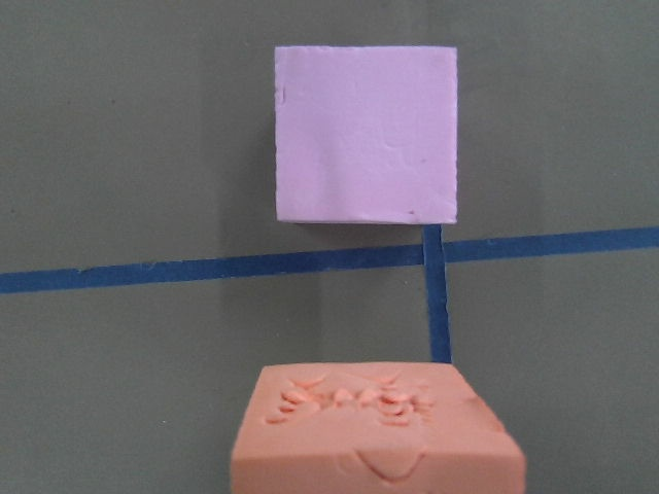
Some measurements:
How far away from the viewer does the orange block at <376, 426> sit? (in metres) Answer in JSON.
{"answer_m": 0.115}
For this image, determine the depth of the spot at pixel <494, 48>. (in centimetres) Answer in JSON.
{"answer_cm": 22.0}
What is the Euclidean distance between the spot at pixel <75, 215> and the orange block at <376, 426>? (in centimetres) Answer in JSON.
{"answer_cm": 18.0}
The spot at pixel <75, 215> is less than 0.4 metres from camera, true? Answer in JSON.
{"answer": true}
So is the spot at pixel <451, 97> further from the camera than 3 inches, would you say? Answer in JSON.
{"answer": true}
